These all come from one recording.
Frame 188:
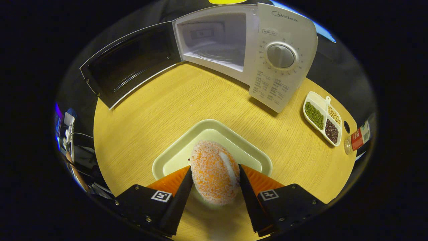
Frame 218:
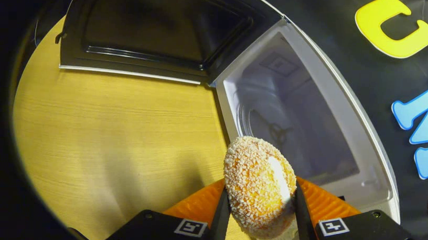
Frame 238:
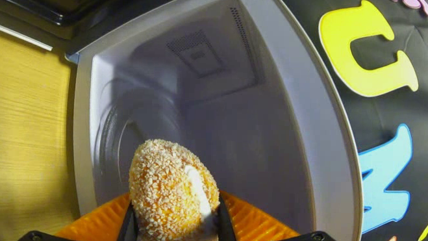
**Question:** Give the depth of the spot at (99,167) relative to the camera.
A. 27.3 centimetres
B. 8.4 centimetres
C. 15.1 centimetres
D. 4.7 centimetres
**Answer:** C

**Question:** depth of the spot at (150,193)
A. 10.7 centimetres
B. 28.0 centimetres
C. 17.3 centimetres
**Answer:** A

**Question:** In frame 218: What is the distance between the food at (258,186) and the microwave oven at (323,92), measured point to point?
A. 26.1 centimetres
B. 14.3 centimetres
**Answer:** B

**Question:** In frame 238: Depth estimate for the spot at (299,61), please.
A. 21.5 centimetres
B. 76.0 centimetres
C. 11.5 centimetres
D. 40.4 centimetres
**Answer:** C

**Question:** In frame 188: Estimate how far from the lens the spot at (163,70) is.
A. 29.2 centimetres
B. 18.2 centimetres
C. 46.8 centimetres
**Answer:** A

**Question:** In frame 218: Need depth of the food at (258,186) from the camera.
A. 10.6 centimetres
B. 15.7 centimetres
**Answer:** A

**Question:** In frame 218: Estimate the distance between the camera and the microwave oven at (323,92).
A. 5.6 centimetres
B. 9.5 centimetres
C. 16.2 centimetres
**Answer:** C

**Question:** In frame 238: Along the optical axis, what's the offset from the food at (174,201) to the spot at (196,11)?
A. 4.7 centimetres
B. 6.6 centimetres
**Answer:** A

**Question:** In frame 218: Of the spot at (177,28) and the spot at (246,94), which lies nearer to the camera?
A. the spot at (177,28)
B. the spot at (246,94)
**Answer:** A

